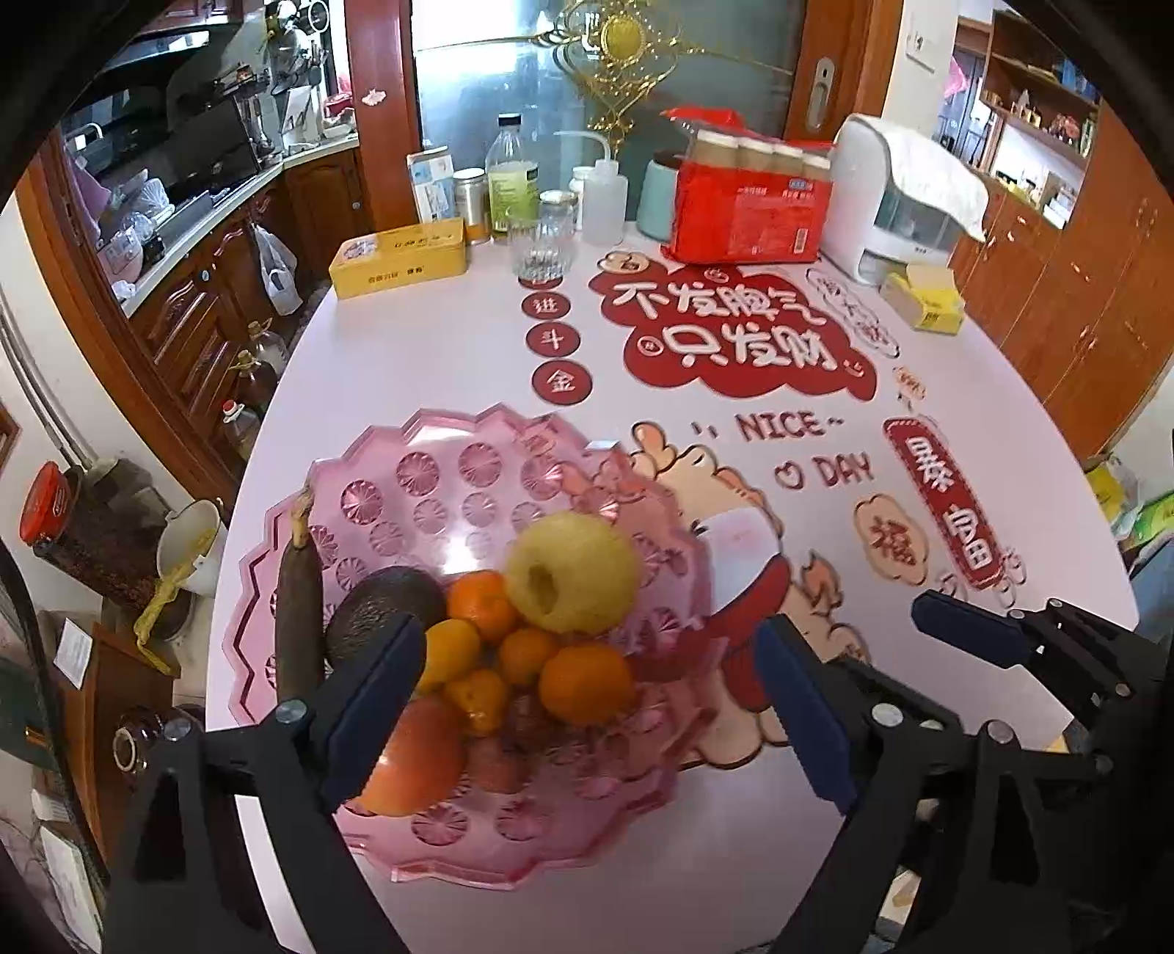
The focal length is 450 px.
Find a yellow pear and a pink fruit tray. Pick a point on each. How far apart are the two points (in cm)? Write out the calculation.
Yellow pear: at (573, 573), depth ≈ 21.3 cm
Pink fruit tray: at (470, 470), depth ≈ 29.5 cm
Gap across the image ≈ 8.9 cm
Depth gap = 29.5 - 21.3 = 8.2 cm
Total distance = √(gap across the image² + depth gap²) = √(8.9² + 8.2²) = 12.1 cm
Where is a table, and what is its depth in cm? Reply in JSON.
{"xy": [412, 353], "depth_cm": 42.9}
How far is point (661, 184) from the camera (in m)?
0.522
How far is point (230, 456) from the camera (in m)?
1.090
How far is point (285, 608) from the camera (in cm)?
19.7
